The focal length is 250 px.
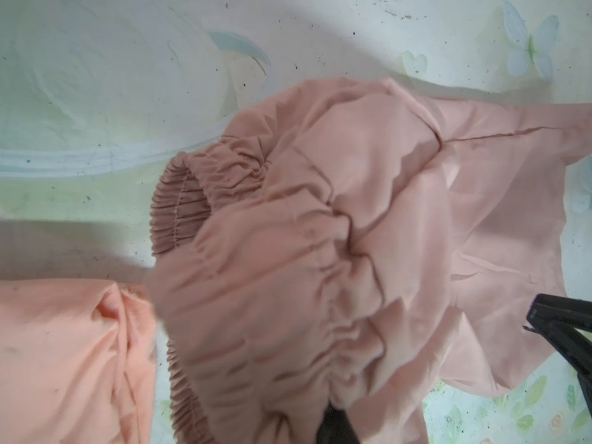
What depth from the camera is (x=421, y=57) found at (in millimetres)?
271

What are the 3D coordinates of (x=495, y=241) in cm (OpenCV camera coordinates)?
(25.6, 2.3, 31.6)

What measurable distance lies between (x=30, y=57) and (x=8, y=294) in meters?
0.157

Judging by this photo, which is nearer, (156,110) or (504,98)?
(156,110)

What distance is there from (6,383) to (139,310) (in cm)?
8.3

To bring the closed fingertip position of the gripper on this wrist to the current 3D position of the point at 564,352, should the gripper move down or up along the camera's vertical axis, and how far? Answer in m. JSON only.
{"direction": "down", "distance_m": 0.048}

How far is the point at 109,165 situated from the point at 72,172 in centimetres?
2.6

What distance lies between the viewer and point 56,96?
187 mm

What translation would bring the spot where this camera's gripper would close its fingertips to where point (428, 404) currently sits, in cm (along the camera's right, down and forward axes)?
(16.4, 16.4, 21.9)

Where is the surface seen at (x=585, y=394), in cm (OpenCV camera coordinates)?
(46.8, 26.0, 40.4)

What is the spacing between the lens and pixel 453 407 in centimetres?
32.7

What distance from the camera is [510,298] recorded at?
0.333 meters

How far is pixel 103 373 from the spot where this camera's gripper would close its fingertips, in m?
0.172

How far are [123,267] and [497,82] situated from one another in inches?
17.78

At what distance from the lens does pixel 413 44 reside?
26.7 centimetres

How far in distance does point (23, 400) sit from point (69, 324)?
0.078 metres

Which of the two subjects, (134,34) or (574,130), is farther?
(574,130)

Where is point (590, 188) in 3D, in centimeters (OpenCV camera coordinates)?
(44.7, -4.7, 36.9)

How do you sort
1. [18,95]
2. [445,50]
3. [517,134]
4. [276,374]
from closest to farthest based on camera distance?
1. [276,374]
2. [18,95]
3. [445,50]
4. [517,134]

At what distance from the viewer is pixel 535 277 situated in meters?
0.343

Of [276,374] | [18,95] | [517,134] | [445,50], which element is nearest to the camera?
[276,374]

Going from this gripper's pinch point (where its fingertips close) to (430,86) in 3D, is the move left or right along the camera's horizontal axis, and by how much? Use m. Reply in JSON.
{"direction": "right", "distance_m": 0.153}

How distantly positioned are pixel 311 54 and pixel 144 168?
182 millimetres

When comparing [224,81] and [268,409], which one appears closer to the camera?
[268,409]

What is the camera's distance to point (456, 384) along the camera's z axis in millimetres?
320

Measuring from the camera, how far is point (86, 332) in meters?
0.164

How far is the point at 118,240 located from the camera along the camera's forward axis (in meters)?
0.206
